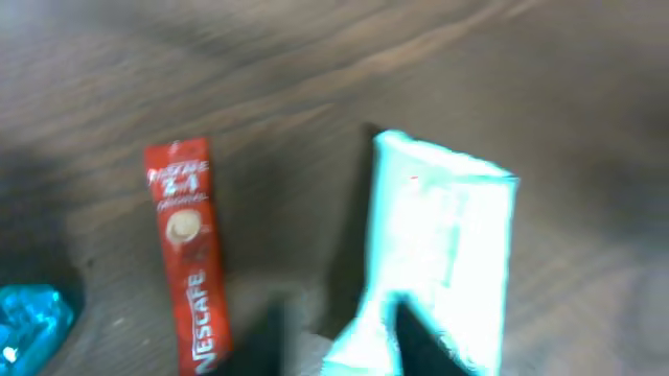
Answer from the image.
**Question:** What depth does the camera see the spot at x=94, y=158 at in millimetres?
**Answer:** 190 millimeters.

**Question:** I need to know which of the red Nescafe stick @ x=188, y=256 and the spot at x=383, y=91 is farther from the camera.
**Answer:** That's the spot at x=383, y=91.

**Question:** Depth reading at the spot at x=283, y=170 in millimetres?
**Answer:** 194 millimeters.

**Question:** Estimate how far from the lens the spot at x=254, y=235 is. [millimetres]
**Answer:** The camera is 184 millimeters from the spot at x=254, y=235.

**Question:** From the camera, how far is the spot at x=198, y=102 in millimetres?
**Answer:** That's 201 millimeters.

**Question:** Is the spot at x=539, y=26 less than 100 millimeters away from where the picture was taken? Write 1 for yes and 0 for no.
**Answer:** 0

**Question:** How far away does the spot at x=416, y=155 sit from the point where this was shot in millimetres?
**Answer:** Depth: 169 millimeters.

